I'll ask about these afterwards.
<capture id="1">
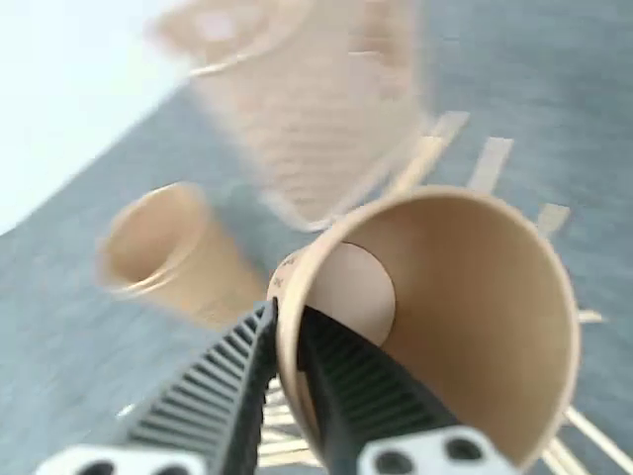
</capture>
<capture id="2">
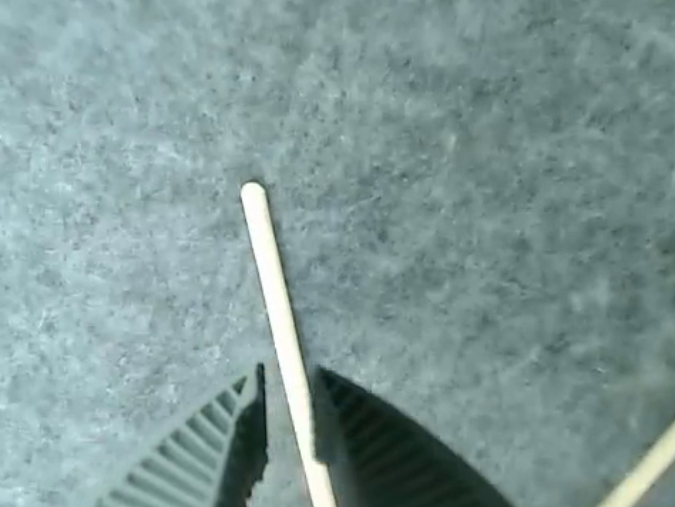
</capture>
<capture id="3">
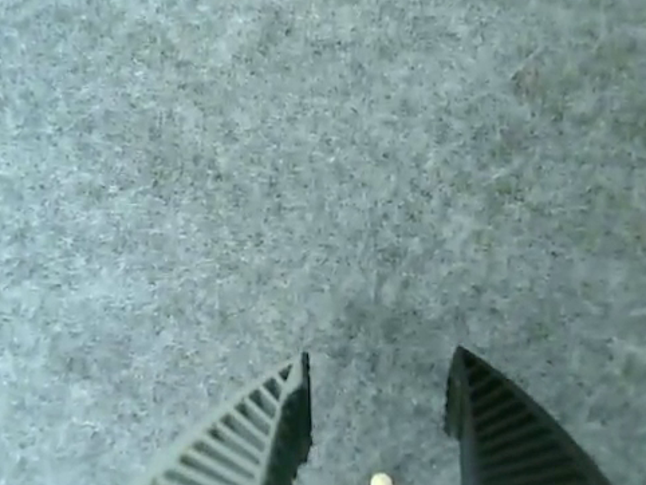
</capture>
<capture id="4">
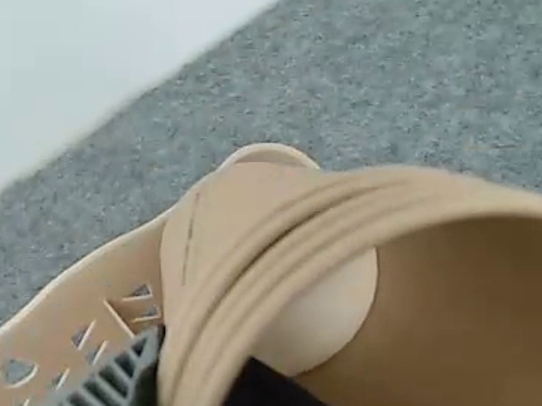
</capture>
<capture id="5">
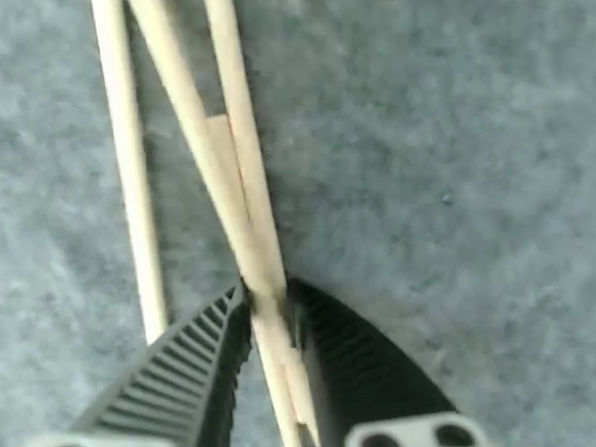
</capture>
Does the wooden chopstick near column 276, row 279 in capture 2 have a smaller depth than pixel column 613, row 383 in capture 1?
yes

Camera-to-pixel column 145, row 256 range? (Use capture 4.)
~8.7 inches

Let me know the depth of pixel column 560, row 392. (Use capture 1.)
~4.6 inches

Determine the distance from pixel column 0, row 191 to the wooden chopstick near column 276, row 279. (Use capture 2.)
~2.6 inches

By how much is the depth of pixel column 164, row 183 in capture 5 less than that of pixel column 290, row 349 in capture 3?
2.0 inches

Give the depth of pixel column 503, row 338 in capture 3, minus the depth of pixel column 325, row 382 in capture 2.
1.5 inches

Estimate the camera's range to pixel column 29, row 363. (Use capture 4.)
~8.4 inches

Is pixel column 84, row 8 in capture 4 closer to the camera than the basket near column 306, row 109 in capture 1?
no

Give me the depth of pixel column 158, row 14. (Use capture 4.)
~17.2 inches

